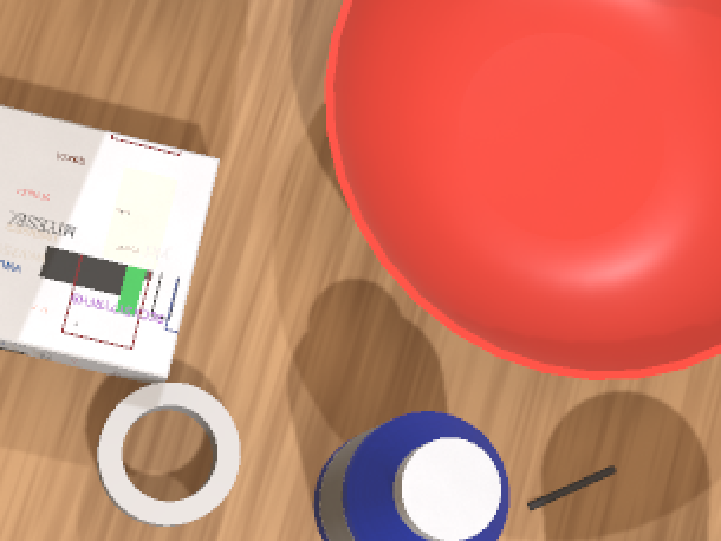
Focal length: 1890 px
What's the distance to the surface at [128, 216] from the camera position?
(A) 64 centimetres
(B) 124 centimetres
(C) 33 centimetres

(A) 64 centimetres

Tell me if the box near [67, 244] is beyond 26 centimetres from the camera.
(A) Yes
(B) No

(A) Yes

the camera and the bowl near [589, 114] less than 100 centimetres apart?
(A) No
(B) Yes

(B) Yes

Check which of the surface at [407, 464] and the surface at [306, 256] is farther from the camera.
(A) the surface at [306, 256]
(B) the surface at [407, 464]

(A) the surface at [306, 256]

